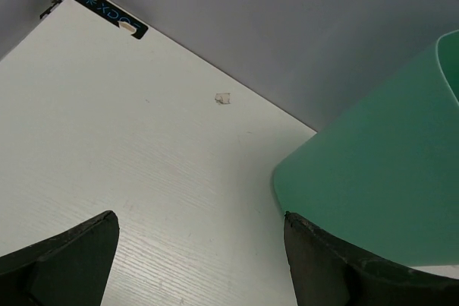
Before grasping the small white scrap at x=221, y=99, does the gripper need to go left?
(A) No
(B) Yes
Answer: (A)
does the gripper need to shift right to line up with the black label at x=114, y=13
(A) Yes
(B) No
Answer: (B)
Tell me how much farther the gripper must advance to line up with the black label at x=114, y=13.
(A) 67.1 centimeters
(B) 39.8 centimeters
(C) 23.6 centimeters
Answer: (B)
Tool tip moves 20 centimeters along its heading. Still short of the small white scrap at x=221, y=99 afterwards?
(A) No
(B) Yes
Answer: (B)
